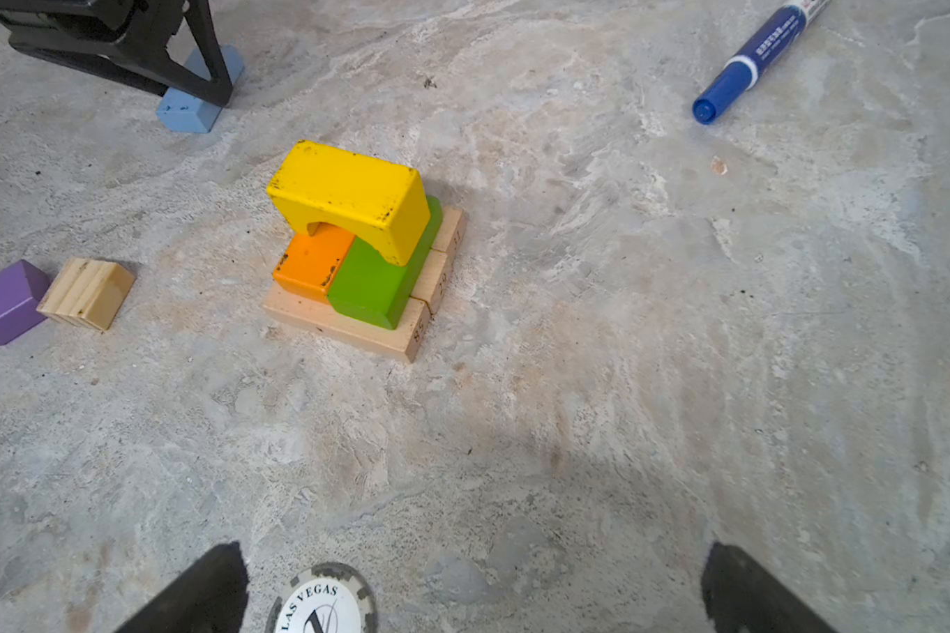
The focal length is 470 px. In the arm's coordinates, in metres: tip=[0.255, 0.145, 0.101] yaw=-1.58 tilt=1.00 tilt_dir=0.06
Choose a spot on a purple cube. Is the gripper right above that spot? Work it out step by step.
Purple cube: pixel (7, 301)
Where the gripper would land: (492, 586)
Offset right in the image ≈ -0.238 m
Offset up in the image ≈ 0.118 m
Image right, in the arm's axes = (cos(yaw), sin(yaw)) = (cos(-1.58), sin(-1.58)) = (-0.009, -1.000)
Image up, in the arm's axes = (-sin(yaw), cos(yaw)) = (1.000, -0.009)
Move = offset right × image right + offset up × image up = -0.238 × (-0.009, -1.000) + 0.118 × (1.000, -0.009) = (0.120, 0.237) m
New position = tip + move = (0.255, 0.145) + (0.120, 0.237) = (0.375, 0.382) m
Length of the move = √(0.120² + 0.237²) = 0.266 m
Lined up (within 0.02 m)? 0.266 ≥ 0.02, so no
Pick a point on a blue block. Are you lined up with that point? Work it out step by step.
Blue block: pixel (187, 107)
Where the gripper would land: (492, 586)
Offset right in the image ≈ -0.178 m
Offset up in the image ≈ 0.240 m
Image right, in the arm's axes = (cos(yaw), sin(yaw)) = (cos(-1.58), sin(-1.58)) = (-0.009, -1.000)
Image up, in the arm's axes = (-sin(yaw), cos(yaw)) = (1.000, -0.009)
Move = offset right × image right + offset up × image up = -0.178 × (-0.009, -1.000) + 0.240 × (1.000, -0.009) = (0.242, 0.176) m
New position = tip + move = (0.255, 0.145) + (0.242, 0.176) = (0.497, 0.321) m
Length of the move = √(0.242² + 0.176²) = 0.299 m
Lined up (within 0.02 m)? 0.299 ≥ 0.02, so no
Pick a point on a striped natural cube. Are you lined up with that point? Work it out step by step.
Striped natural cube: pixel (89, 293)
Where the gripper would land: (492, 586)
Offset right in the image ≈ -0.195 m
Offset up in the image ≈ 0.120 m
Image right, in the arm's axes = (cos(yaw), sin(yaw)) = (cos(-1.58), sin(-1.58)) = (-0.009, -1.000)
Image up, in the arm's axes = (-sin(yaw), cos(yaw)) = (1.000, -0.009)
Move = offset right × image right + offset up × image up = -0.195 × (-0.009, -1.000) + 0.120 × (1.000, -0.009) = (0.122, 0.194) m
New position = tip + move = (0.255, 0.145) + (0.122, 0.194) = (0.377, 0.339) m
Length of the move = √(0.122² + 0.194²) = 0.229 m
Lined up (within 0.02 m)? 0.229 ≥ 0.02, so no
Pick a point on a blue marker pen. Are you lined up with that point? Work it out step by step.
Blue marker pen: pixel (766, 44)
Where the gripper would land: (492, 586)
Offset right in the image ≈ 0.160 m
Offset up in the image ≈ 0.240 m
Image right, in the arm's axes = (cos(yaw), sin(yaw)) = (cos(-1.58), sin(-1.58)) = (-0.009, -1.000)
Image up, in the arm's axes = (-sin(yaw), cos(yaw)) = (1.000, -0.009)
Move = offset right × image right + offset up × image up = 0.160 × (-0.009, -1.000) + 0.240 × (1.000, -0.009) = (0.239, -0.162) m
New position = tip + move = (0.255, 0.145) + (0.239, -0.162) = (0.494, -0.017) m
Length of the move = √(0.239² + (-0.162)²) = 0.289 m
Lined up (within 0.02 m)? 0.289 ≥ 0.02, so no
